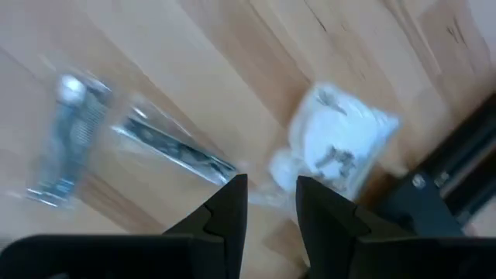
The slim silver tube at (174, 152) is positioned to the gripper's left.
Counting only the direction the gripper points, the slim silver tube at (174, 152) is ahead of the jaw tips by 5.9 cm.
